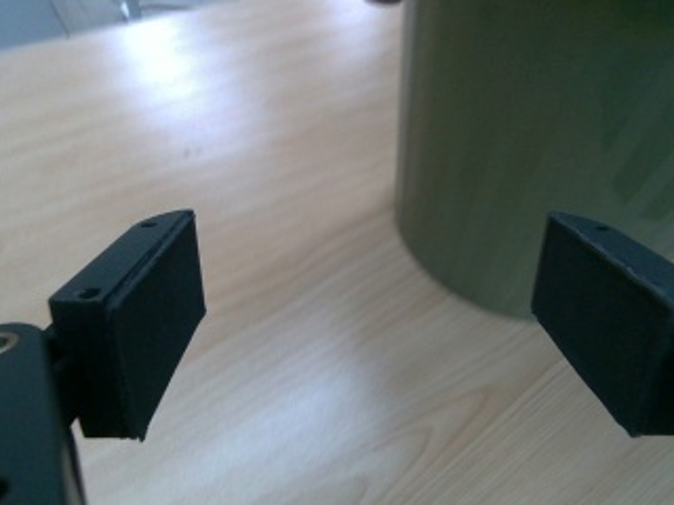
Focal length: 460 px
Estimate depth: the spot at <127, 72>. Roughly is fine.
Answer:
42 cm
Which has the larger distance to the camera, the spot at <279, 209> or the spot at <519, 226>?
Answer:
the spot at <279, 209>
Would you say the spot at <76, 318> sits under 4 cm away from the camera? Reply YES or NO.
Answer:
NO
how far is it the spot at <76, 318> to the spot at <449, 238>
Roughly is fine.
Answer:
20 cm
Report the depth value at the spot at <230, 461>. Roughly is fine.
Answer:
21 cm
